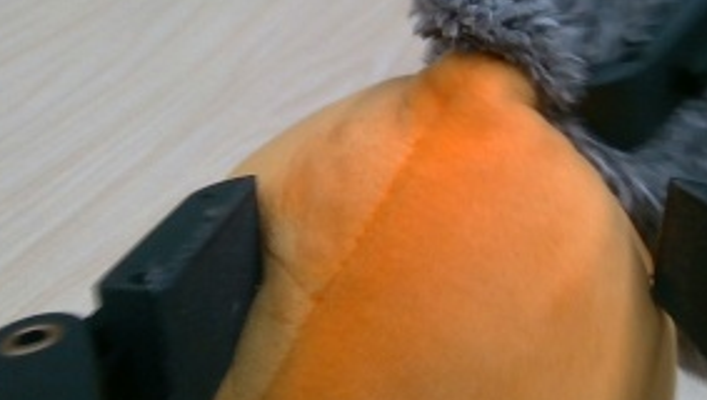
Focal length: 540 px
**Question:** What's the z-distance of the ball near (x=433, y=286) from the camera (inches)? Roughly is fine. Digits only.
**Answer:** 3

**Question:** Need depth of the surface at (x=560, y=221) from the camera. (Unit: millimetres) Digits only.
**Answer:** 81

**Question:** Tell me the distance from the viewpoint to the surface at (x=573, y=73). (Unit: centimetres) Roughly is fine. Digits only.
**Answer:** 9

